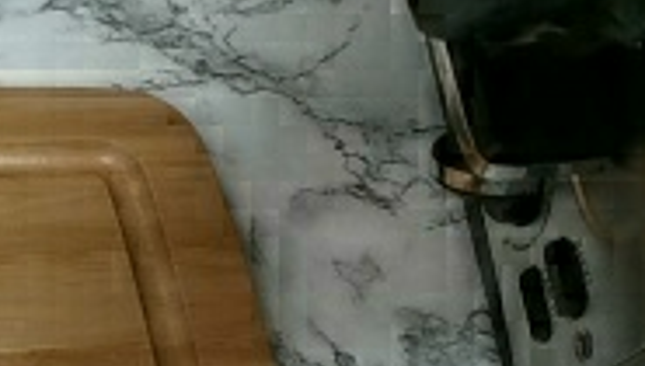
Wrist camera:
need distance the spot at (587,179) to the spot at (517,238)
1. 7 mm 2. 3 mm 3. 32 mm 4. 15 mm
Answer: 3
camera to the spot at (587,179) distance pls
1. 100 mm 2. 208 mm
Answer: 2
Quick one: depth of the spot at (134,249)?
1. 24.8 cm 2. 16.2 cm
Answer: 1
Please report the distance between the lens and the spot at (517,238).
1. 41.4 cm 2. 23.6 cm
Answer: 2
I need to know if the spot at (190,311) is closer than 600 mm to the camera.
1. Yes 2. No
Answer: 1
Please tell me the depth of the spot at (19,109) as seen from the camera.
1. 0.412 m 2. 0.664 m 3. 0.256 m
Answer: 3
